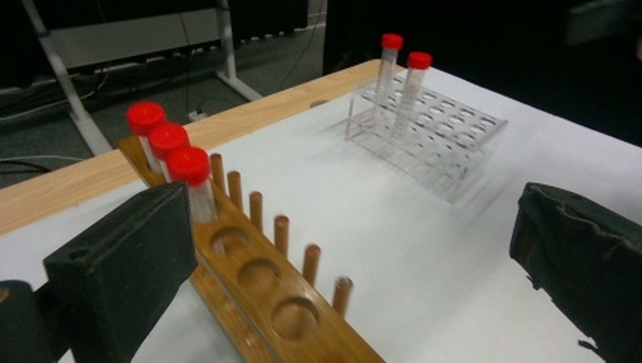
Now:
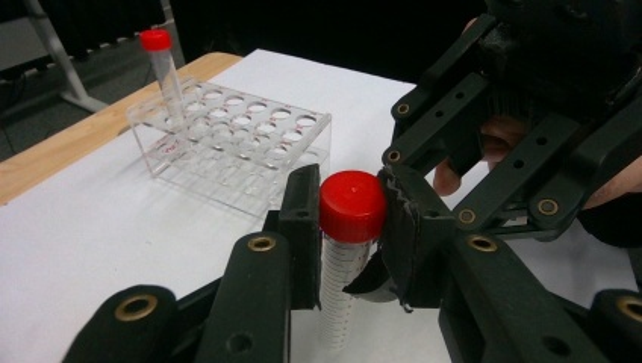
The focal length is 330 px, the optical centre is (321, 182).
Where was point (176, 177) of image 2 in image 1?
[365, 142]
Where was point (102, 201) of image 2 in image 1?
[311, 147]
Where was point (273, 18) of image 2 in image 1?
[415, 40]
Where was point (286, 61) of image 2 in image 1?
[445, 77]
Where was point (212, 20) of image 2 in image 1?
[357, 32]
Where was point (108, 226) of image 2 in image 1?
[317, 163]
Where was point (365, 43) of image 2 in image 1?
[504, 77]
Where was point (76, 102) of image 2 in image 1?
[226, 80]
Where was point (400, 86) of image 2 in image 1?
[551, 118]
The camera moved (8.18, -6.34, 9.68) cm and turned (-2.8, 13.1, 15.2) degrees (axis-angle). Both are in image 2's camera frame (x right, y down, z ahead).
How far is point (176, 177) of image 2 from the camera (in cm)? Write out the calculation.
In image 1: (365, 142)
Lens distortion: small
Without the rotation = (365, 142) rotated by (2.8, -13.1, -15.2) degrees = (276, 125)
Parallax in x = 276 - 176 = 100 px
Pixels from centre = 276 - 321 = -45 px
Depth = (focal length · move right - pixels from centre · move ahead) / parallax = (330 · 8.18 - (-45) · 9.68) / 100 = (2699.4 - (-435.6)) / 100 = 3135 / 100 = 31.4 cm
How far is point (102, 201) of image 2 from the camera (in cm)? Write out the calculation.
In image 1: (311, 147)
Lens distortion: small
Without the rotation = (311, 147) rotated by (2.8, -13.1, -15.2) degrees = (223, 143)
Parallax in x = 223 - 102 = 121 px
Pixels from centre = 223 - 321 = -98 px
Depth = (focal length · move right - pixels from centre · move ahead) / parallax = (330 · 8.18 - (-98) · 9.68) / 121 = (2699.4 - (-948.64)) / 121 = 3648.04 / 121 = 30.1 cm
